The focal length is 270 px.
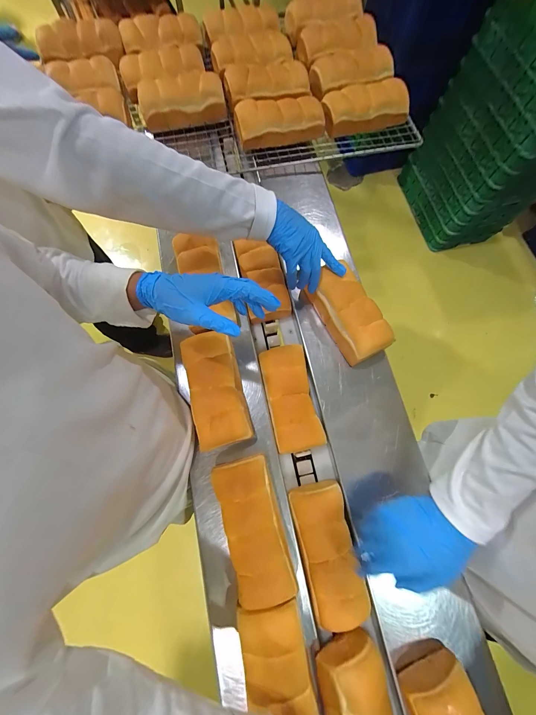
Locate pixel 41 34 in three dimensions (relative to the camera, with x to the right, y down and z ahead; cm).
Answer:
(-51.7, -73.7, 61.7)

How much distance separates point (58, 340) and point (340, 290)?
0.43 m

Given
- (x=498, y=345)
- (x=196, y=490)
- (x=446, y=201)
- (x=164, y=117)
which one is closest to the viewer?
(x=196, y=490)

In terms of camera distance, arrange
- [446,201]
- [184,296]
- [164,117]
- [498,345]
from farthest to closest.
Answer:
[498,345], [446,201], [164,117], [184,296]

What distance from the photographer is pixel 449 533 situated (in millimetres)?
328

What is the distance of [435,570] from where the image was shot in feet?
1.08

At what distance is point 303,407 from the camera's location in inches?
18.65

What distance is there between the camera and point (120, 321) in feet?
1.27

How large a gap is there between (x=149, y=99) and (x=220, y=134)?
165 mm

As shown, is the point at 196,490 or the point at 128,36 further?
the point at 128,36

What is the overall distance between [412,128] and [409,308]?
4.318 ft

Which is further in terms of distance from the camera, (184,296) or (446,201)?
(446,201)

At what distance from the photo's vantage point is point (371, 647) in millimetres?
393

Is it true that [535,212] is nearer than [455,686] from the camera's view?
No

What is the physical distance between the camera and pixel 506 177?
112.9 cm

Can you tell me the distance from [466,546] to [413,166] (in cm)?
189.4

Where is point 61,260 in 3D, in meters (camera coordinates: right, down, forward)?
(-0.274, -0.128, 0.358)

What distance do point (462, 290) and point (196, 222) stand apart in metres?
1.84

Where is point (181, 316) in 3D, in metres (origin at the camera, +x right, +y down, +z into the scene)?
(-0.107, -0.051, 0.337)

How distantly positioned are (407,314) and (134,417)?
1.87m

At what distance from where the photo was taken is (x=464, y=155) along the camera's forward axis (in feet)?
4.00

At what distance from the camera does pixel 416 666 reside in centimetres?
39.9

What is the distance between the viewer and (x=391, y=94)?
0.63m
